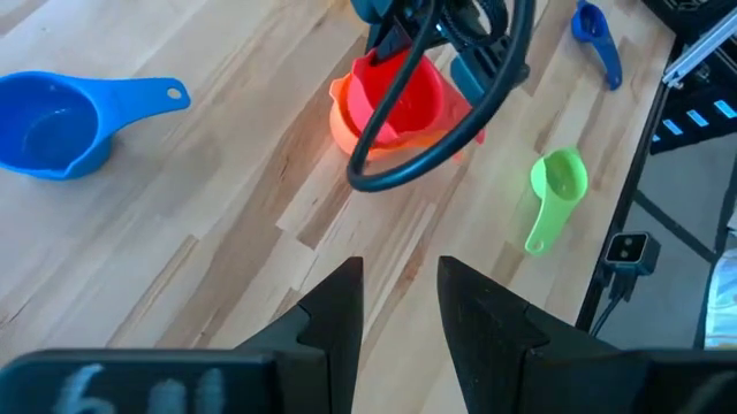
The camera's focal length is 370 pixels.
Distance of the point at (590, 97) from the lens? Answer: approx. 53 centimeters
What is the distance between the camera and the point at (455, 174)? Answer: approx. 43 centimeters
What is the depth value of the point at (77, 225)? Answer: approx. 30 centimeters
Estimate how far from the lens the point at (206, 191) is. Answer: approx. 34 centimeters
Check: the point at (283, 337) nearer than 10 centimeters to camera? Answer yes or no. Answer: yes
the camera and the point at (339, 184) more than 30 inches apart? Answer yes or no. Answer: no
